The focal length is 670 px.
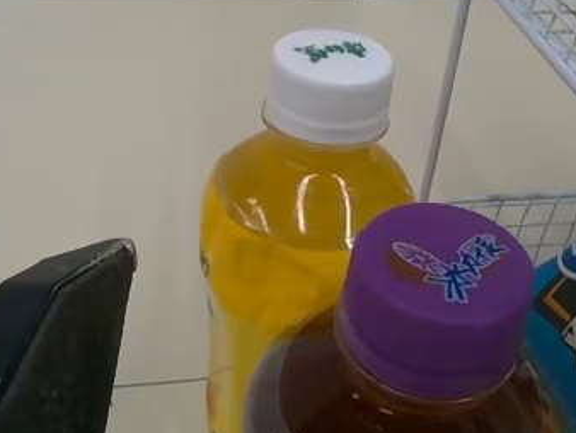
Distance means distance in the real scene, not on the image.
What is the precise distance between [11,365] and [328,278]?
0.326 ft

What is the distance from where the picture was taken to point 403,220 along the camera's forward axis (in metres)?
0.109

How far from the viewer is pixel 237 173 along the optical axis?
0.171 m

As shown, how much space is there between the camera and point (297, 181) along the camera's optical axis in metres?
0.160

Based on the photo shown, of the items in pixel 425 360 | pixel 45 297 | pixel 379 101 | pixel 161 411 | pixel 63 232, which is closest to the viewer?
pixel 45 297

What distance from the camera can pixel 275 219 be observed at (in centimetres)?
16.1

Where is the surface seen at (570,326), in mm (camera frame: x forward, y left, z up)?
(229, -97, -38)

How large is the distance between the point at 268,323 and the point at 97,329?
0.289ft

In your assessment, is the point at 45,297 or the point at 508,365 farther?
the point at 508,365

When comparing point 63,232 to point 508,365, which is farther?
point 63,232

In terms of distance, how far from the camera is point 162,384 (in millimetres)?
267

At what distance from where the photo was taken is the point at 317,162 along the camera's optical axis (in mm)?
158

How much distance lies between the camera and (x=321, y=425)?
0.376 ft

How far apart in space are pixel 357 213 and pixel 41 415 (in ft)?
0.334

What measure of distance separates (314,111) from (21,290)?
0.280ft

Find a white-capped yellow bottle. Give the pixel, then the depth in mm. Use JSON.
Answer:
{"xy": [305, 198], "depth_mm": 160}

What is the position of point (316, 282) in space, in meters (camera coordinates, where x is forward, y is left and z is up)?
(0.159, -0.007, -0.015)

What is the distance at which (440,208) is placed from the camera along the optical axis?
0.367 ft
